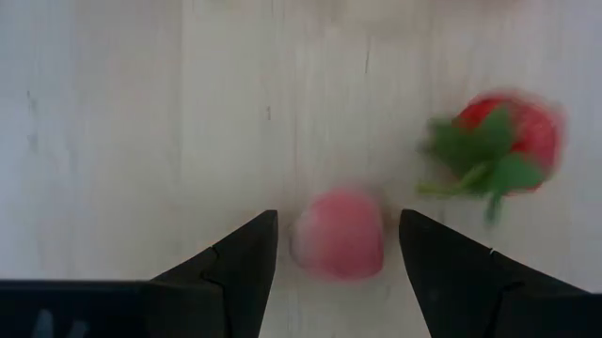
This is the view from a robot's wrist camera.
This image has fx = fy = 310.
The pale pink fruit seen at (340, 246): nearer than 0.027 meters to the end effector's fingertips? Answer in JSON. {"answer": true}
